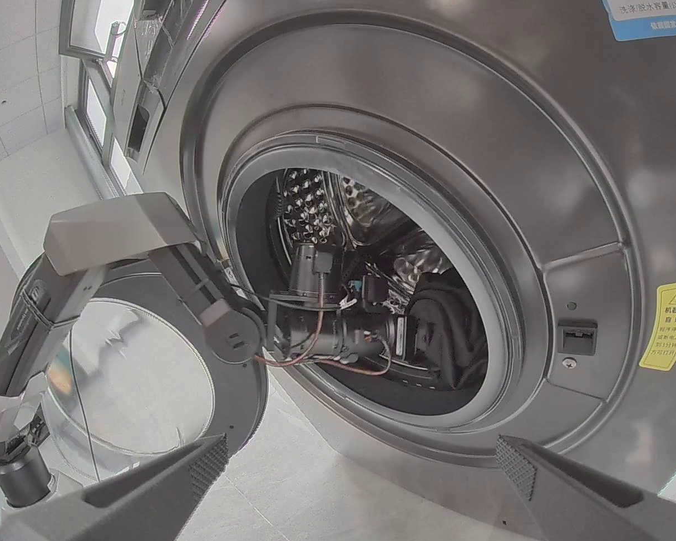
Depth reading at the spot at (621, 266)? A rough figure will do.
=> 92 mm, roughly.
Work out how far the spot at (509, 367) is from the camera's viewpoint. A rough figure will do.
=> Roughly 164 mm from the viewpoint.
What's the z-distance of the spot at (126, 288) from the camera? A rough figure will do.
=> 334 mm, roughly.
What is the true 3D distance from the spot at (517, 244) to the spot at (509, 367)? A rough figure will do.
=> Around 89 mm, point to point.
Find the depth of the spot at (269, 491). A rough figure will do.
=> Maybe 594 mm.
